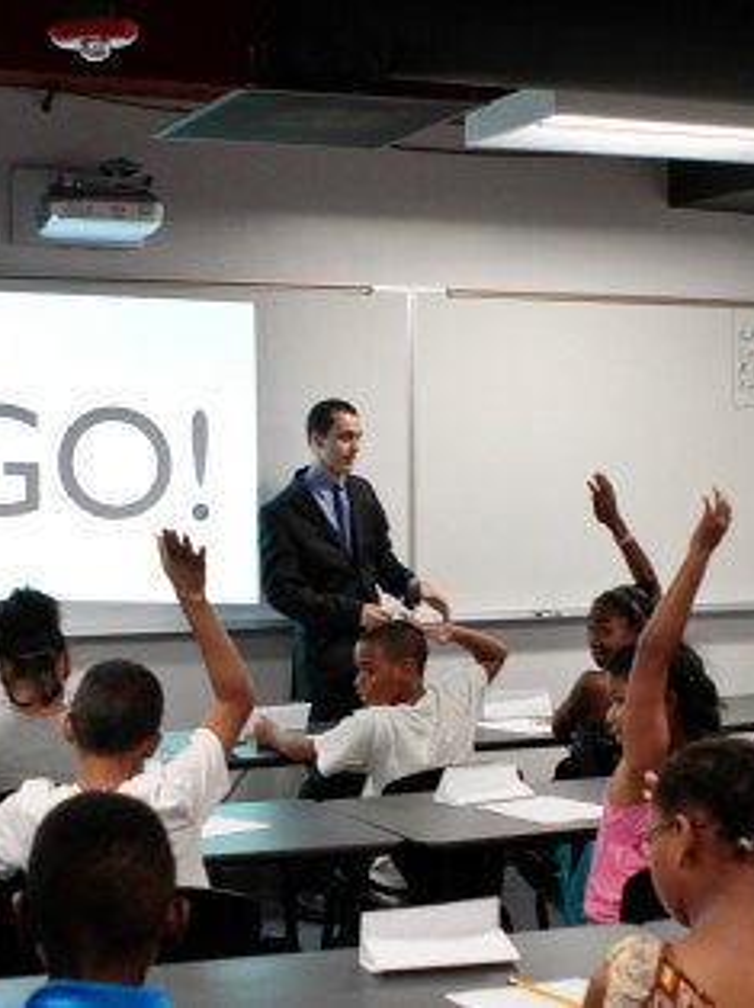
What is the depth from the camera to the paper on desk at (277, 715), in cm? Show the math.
Edge pixels: (245, 726), (309, 720)
True span across the line of sight: about 20.9 cm
Apparent span = sqrt((309 - 245)^2 + (726 - 720)^2) = 64 px
Focal length: about 2050 px
Distance from the camera = focal length * true span / apparent span = 2050 * 20.9 / 64 = 669.5 cm
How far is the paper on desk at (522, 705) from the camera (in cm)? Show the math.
Edge pixels: (481, 706), (553, 704)
True span across the line of sight: about 25.7 cm
Apparent span = sqrt((553 - 481)^2 + (706 - 704)^2) = 72 px
Distance from the camera = focal length * true span / apparent span = 2050 * 25.7 / 72 = 731.7 cm
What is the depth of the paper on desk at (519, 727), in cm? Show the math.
Edge pixels: (477, 729), (551, 728)
True span across the line of sight: about 25.4 cm
Apparent span = sqrt((551 - 477)^2 + (729 - 728)^2) = 74 px
Distance from the camera = focal length * true span / apparent span = 2050 * 25.4 / 74 = 703.6 cm
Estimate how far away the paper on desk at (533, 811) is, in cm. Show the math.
Edge pixels: (479, 808), (601, 808)
True span across the line of sight: about 31.5 cm
Apparent span = 601 - 479 = 122 px
Distance from the camera = focal length * true span / apparent span = 2050 * 31.5 / 122 = 529.3 cm
